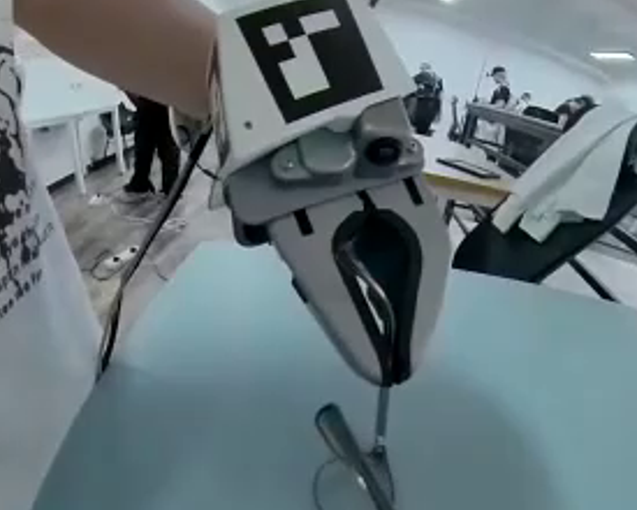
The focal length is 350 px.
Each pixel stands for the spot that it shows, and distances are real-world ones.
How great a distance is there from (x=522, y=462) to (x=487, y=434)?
0.038m

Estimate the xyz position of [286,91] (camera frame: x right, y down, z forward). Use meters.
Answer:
(-0.016, -0.071, 0.160)

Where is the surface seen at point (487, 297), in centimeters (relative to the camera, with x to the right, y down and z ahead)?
(22.9, 4.9, 44.6)

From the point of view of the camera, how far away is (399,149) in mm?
170

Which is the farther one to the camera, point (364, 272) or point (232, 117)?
point (364, 272)

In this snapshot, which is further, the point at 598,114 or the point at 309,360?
the point at 598,114

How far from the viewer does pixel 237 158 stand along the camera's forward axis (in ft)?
0.523

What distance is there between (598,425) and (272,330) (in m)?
0.346

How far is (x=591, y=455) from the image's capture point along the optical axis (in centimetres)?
20.9

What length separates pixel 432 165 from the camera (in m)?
1.272

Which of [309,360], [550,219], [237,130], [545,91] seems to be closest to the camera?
[237,130]

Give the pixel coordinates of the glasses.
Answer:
[383, 413]

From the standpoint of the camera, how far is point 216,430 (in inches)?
9.43

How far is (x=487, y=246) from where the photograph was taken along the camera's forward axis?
0.956 meters

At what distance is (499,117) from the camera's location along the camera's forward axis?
2.053 metres

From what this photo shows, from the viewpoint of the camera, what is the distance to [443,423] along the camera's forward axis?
249 millimetres

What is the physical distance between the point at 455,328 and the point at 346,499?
245 mm

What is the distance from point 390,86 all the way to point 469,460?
9.80 inches
